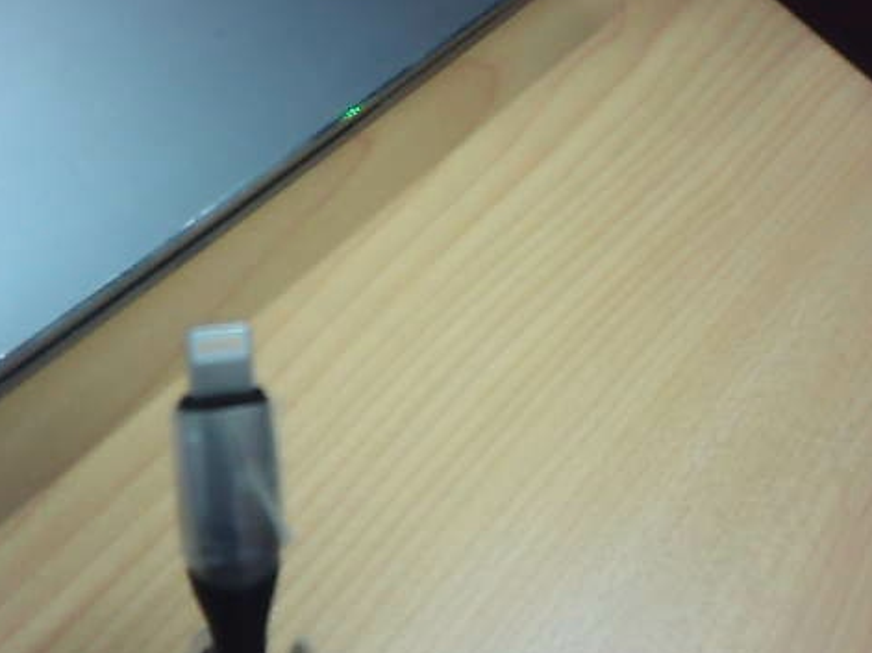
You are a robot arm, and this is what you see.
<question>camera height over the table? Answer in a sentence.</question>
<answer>The camera is 16.4 centimeters above the table.</answer>
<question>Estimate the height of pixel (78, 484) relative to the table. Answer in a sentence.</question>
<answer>Measured up from the table, pixel (78, 484) is at 0.0 centimeters.</answer>
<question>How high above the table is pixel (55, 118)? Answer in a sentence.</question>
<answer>Relative to the table, the height of pixel (55, 118) is 1.9 centimeters.</answer>
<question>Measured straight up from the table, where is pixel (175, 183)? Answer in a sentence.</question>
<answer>Pixel (175, 183) is 1.9 centimeters above the table.</answer>
